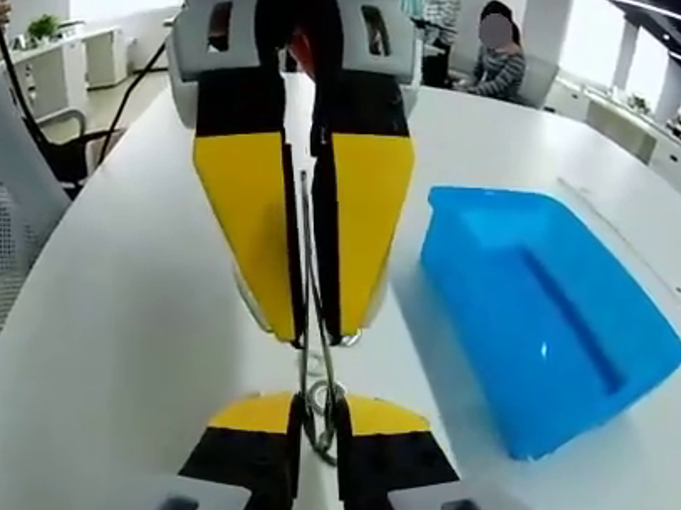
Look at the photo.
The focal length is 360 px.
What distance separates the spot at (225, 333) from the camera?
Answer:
~0.175 m
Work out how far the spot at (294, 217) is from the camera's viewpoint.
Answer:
~0.078 m
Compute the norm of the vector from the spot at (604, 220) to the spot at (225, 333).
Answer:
~0.434 m
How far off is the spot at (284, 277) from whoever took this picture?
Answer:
~0.072 m
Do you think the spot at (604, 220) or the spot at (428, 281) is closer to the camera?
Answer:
The spot at (428, 281)
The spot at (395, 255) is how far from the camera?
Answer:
~0.246 m
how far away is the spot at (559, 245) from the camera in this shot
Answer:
~0.235 m
